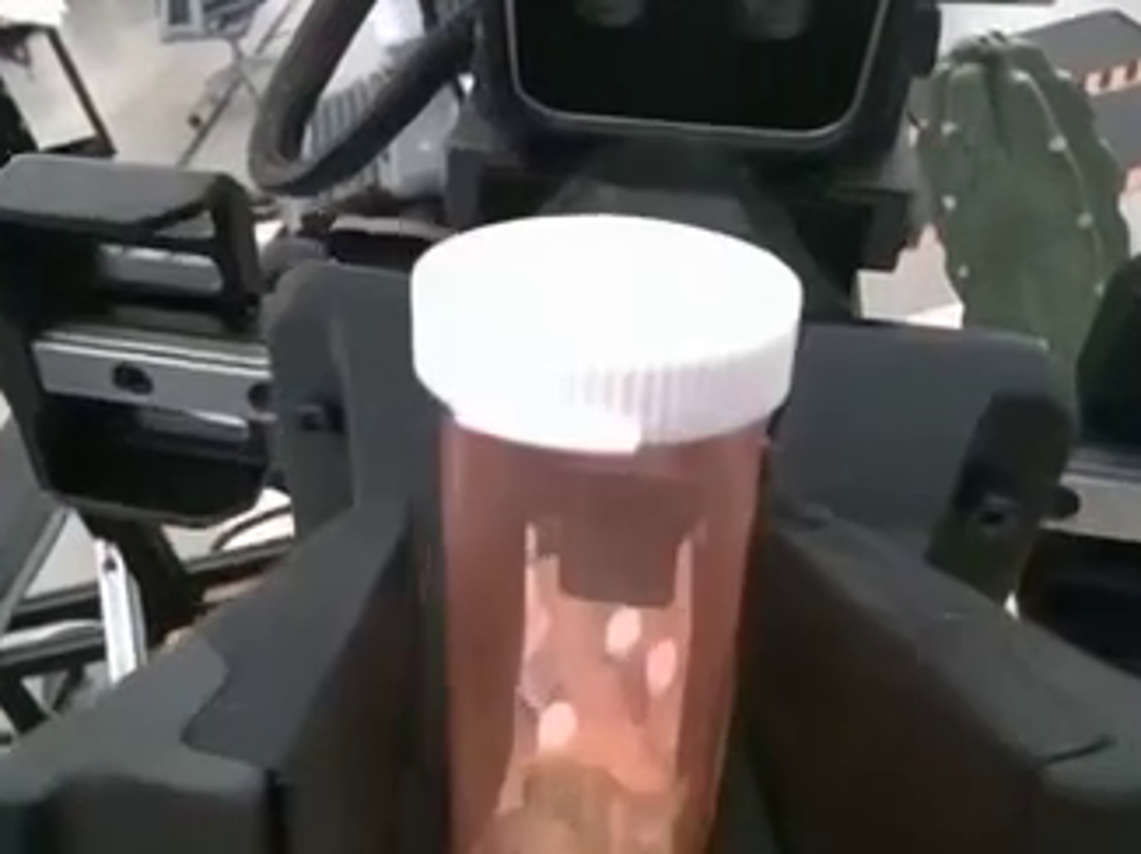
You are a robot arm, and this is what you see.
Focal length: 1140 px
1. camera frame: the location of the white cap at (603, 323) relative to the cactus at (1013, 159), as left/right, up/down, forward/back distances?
Left: 187 millimetres, down: 66 millimetres, back: 333 millimetres.
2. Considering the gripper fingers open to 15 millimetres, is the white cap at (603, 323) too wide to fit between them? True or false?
True.
